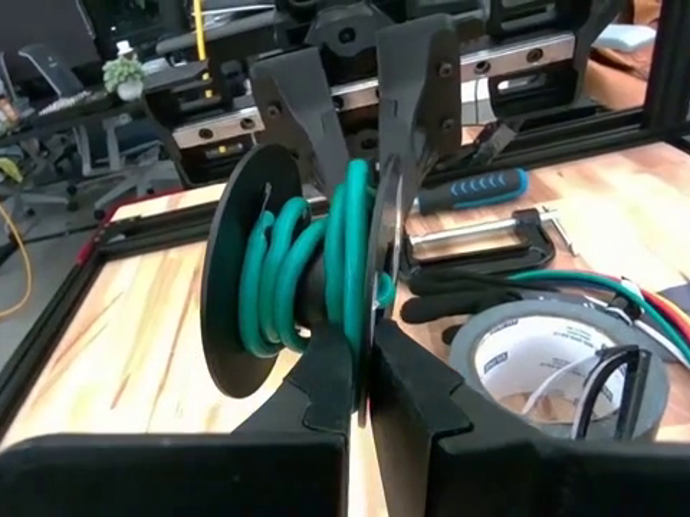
Estimate depth: point (613,38).
105.7 cm.

Hey, which is nearer the camera, point (3,84) or point (132,326)?
Point (132,326).

Does the camera see point (476,338) at a greater distance than point (68,45)?
No.

I need to know which is nearer the camera, point (61,402) or point (436,50).
Point (436,50).

dist point (436,50) to point (132,326)?
42.4 cm.

Not the pixel distance, the real one: how far is point (68,45) from point (476,338)?
341.3 cm.

